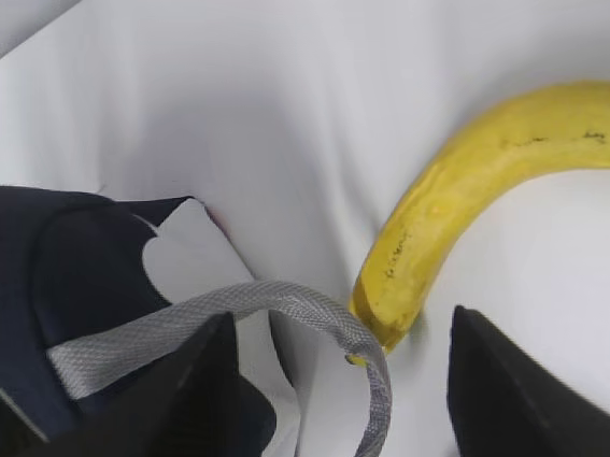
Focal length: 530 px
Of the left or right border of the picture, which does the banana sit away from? left
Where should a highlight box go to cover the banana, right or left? right
